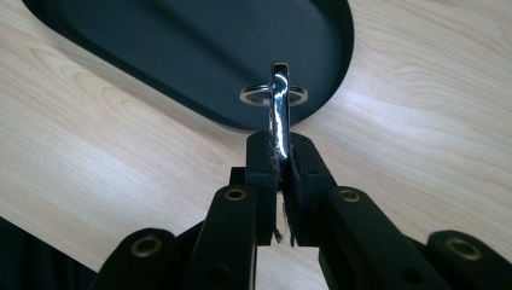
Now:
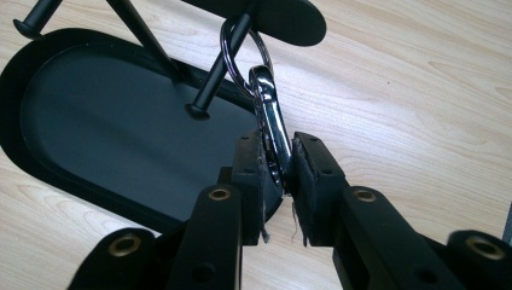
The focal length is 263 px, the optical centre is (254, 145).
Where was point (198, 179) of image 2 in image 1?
[236, 66]
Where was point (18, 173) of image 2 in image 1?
[33, 35]
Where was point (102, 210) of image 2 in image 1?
[123, 88]
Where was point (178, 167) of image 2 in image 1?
[214, 50]
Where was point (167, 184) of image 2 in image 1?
[200, 67]
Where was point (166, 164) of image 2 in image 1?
[201, 46]
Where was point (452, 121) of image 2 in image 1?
out of view
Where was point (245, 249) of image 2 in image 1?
hidden
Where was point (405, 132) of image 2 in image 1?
[482, 44]
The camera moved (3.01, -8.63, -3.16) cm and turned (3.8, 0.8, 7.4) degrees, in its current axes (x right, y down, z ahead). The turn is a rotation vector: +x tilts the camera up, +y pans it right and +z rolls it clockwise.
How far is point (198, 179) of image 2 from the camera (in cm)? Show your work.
In image 1: (236, 66)
Lens distortion: small
Without the rotation = (236, 66) rotated by (-3.8, -0.8, -7.4) degrees = (224, 88)
Disparity in y = 88 - 179 = -91 px
Pixels from centre = 88 - 145 = -57 px
Depth = (focal length * move down - pixels from centre * move ahead) / disparity = (263 * (-8.63) - (-57) * (-3.16)) / (-91) = (-2269.69 - 180.12) / (-91) = -2449.81 / (-91) = 26.9 cm
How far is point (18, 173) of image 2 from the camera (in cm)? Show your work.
In image 1: (33, 35)
Lens distortion: small
Without the rotation = (33, 35) rotated by (-3.8, -0.8, -7.4) degrees = (20, 83)
Disparity in y = 83 - 173 = -90 px
Pixels from centre = 83 - 145 = -62 px
Depth = (focal length * move down - pixels from centre * move ahead) / disparity = (263 * (-8.63) - (-62) * (-3.16)) / (-90) = (-2269.69 - 195.92) / (-90) = -2465.61 / (-90) = 27.4 cm
